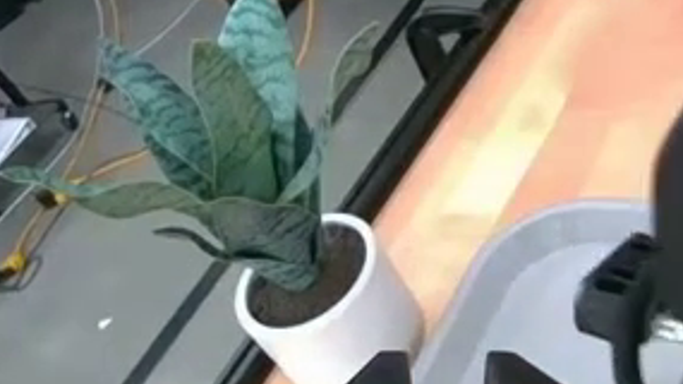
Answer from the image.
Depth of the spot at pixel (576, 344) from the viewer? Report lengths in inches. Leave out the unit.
16.6
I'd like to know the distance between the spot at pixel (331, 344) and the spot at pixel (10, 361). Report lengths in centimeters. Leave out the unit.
210.5
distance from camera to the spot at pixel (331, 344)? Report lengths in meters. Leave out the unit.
0.433
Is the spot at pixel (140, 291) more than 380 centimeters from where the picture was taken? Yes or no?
no
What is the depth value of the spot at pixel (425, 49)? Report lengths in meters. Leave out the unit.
0.724
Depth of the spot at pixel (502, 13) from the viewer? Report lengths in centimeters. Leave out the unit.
70.2
